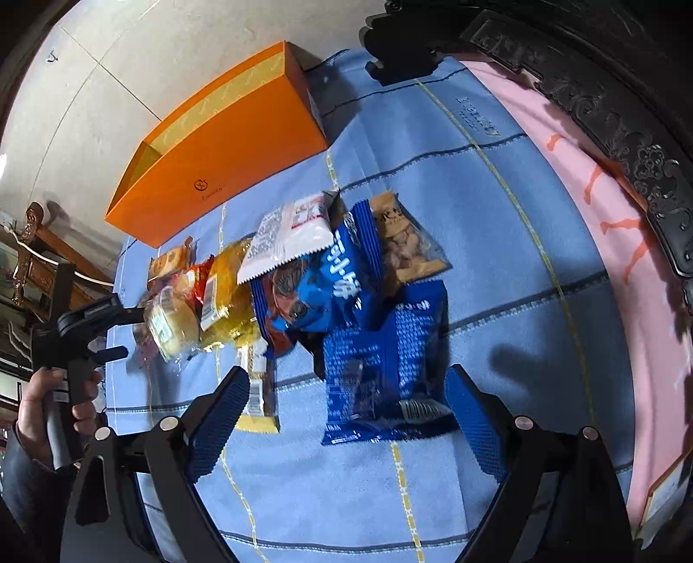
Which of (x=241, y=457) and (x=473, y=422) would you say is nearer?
(x=473, y=422)

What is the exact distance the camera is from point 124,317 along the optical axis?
214mm

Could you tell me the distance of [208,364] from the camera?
0.247m

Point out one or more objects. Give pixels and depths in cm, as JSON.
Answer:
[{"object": "blue snack bag", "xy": [320, 286], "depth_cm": 15.9}, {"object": "orange box", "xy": [226, 152], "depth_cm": 25.0}]

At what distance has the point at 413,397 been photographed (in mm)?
135

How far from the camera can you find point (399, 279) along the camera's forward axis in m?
0.189

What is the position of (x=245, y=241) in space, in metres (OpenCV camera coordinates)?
(-0.101, -0.054, 0.245)

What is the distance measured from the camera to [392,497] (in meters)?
0.154

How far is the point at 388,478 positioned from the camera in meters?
0.160

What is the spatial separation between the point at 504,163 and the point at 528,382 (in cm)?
19.8

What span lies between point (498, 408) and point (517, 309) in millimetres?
121

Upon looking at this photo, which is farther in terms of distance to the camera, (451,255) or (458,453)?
(451,255)

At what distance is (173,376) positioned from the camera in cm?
26.2

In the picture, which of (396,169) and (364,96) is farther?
(364,96)

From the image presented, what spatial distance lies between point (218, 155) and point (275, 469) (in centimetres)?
32.9

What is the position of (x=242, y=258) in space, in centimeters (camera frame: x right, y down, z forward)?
(-9.6, -3.3, 22.8)

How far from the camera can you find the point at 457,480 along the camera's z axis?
5.66 inches

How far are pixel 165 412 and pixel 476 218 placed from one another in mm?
401
